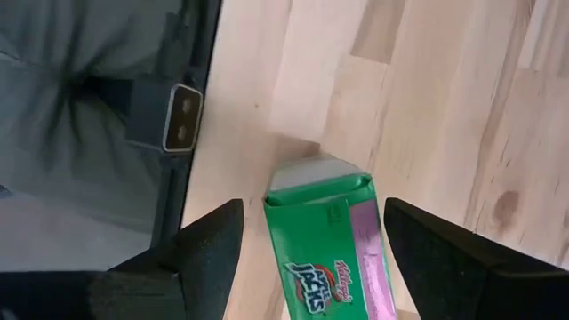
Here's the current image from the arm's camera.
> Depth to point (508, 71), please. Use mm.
219
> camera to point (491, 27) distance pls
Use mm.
216
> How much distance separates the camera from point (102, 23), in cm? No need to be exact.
45
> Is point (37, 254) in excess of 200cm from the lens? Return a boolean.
False
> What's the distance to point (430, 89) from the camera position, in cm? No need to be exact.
22
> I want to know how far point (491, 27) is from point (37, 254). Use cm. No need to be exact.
121
